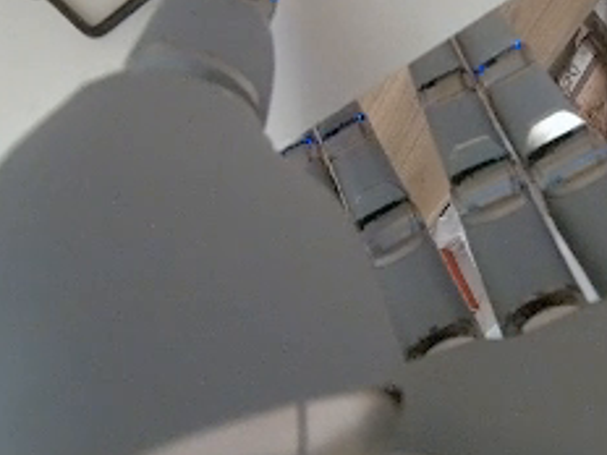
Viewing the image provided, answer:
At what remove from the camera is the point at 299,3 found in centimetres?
14.2

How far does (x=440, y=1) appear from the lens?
122 millimetres

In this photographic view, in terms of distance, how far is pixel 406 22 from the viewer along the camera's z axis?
0.125 m

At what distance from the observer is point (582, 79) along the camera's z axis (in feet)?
1.887

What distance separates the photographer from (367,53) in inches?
5.07
